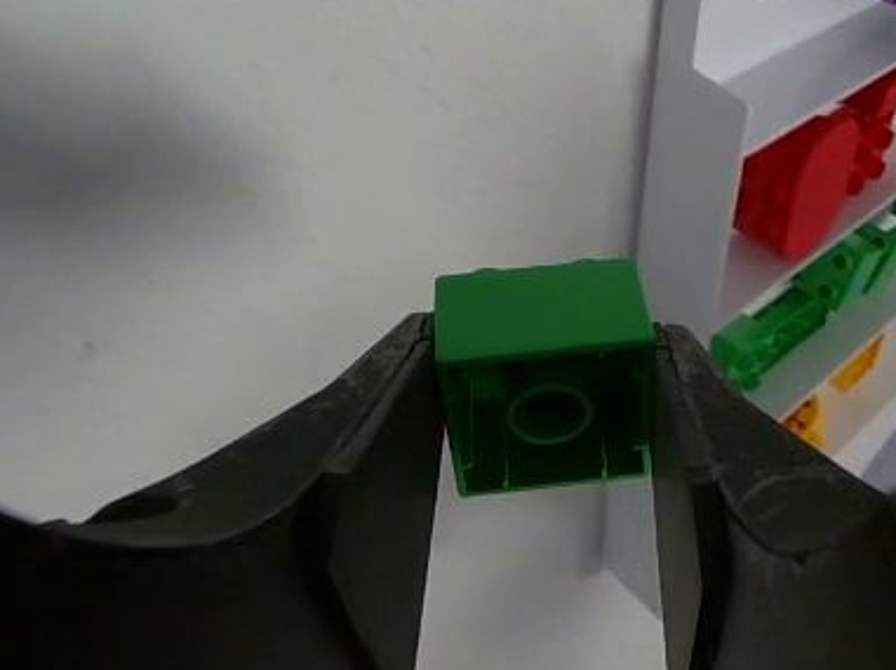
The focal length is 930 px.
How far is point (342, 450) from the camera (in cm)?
9.1
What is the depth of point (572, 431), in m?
0.141
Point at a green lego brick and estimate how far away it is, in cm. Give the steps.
Pixel: (546, 377)
Edges: (537, 266), (560, 486)
Span in the image = sqrt((560 - 537)^2 + (486 - 266)^2) = 221 px
Physical span: about 3.6 cm
Depth = focal length * physical span / span in the image = 930 * 3.6 / 221 = 15.1 cm
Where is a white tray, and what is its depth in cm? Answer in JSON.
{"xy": [699, 114], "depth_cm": 28.1}
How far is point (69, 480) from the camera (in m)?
0.211
